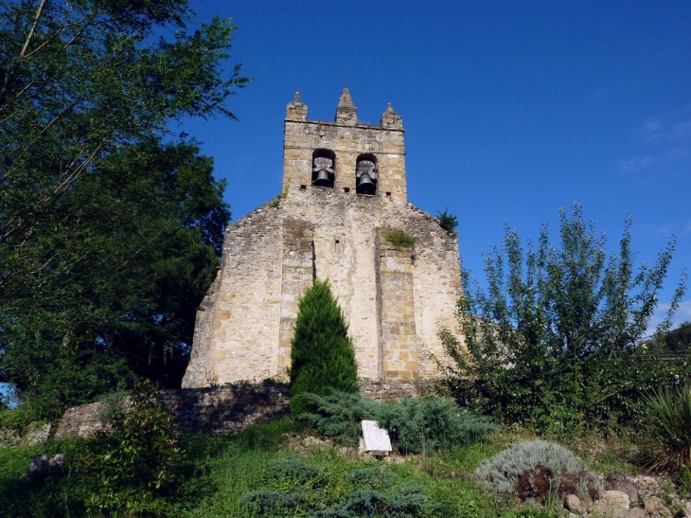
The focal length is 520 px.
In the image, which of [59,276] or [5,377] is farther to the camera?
[5,377]

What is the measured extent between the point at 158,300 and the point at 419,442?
13.0 meters

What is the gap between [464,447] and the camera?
9.02 metres

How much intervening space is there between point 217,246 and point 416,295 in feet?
37.8

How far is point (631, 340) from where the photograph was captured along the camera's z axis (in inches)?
395

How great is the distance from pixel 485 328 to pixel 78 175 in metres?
8.04

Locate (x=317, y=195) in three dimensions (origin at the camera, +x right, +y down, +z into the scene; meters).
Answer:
(-0.91, -2.06, 16.78)

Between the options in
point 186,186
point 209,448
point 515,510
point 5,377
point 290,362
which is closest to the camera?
point 515,510

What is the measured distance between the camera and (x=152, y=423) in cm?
686

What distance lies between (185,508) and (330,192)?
11747 millimetres

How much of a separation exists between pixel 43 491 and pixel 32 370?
6.23m

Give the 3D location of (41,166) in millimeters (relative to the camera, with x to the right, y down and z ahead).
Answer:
(-4053, -1236, 6883)

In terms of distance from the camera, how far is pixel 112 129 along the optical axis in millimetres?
7023

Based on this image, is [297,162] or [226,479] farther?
[297,162]

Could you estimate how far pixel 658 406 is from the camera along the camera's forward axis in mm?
7828

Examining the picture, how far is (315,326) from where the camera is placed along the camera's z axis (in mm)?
11688

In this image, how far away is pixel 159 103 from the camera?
7.23m

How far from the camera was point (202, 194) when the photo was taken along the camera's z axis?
75.0 ft

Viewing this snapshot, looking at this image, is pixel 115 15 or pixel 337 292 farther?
pixel 337 292

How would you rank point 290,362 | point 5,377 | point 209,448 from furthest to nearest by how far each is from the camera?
point 5,377 > point 290,362 > point 209,448

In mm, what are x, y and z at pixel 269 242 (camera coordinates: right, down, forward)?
(-2321, -490, 15742)

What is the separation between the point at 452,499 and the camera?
658 cm

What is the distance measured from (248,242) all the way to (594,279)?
9556 mm
